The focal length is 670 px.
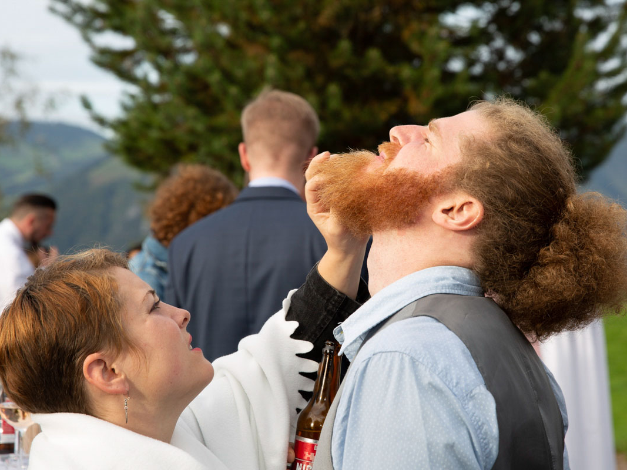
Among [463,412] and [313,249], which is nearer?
[463,412]

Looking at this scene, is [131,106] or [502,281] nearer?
[502,281]

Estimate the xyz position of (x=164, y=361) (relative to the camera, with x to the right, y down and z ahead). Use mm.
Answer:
(-342, 291, 1537)

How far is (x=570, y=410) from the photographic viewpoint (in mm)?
3315

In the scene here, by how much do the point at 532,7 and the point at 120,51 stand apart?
5945mm

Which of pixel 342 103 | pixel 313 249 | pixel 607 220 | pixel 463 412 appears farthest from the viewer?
pixel 342 103

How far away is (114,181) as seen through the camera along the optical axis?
122 feet

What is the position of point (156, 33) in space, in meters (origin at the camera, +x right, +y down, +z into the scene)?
(-2.11, -2.71, 9.02)

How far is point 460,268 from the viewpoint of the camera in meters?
1.43

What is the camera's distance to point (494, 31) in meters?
8.61

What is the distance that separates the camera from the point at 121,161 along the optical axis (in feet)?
35.0

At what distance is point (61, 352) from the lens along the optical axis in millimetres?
1460

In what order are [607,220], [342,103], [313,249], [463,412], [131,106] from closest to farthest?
[463,412], [607,220], [313,249], [342,103], [131,106]

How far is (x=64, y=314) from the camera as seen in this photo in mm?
1476

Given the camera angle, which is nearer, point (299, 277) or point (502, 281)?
point (502, 281)

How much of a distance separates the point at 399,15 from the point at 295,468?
740 cm

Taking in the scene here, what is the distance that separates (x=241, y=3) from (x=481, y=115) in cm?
712

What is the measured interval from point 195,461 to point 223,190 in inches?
106

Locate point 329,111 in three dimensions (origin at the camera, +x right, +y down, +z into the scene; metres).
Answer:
(0.19, -1.44, 7.82)

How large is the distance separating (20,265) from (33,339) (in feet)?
14.8

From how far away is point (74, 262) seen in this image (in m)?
1.62

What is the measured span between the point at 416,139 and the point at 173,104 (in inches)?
303

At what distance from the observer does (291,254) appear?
9.29ft
